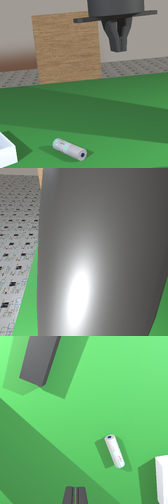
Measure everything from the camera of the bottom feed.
Q: How far is the fingertip position from the block in inches?
A: 7.7 in.
Q: How far is the fingertip position from the battery in inches?
A: 7.3 in.
